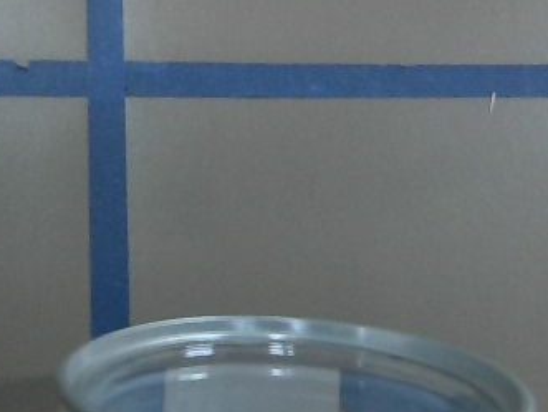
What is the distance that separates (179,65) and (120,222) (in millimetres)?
44

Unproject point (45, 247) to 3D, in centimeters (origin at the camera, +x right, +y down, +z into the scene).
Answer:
(-5.7, 1.0, 18.9)

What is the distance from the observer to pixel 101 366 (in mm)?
179

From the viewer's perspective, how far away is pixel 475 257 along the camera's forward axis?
0.215m

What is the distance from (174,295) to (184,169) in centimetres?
3.2

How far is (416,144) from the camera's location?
0.212 metres

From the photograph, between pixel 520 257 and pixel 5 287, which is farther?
pixel 520 257

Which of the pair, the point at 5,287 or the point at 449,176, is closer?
the point at 5,287

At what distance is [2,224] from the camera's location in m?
0.187

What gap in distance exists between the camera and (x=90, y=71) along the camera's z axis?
7.56 inches

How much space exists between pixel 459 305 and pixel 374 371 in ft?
0.098

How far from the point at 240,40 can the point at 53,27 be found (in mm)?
49

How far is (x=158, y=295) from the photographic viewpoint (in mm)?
196

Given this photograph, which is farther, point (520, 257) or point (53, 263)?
point (520, 257)

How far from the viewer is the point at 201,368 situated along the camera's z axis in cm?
19.4

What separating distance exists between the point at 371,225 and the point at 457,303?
3.2 centimetres

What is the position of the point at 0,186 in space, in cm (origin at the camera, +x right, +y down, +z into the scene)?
(-6.8, -0.5, 18.8)

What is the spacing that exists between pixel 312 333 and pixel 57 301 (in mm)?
66

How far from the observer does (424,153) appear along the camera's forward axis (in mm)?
213

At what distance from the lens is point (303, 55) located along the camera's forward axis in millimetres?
205

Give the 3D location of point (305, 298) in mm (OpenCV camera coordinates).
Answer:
(8, 24, 204)
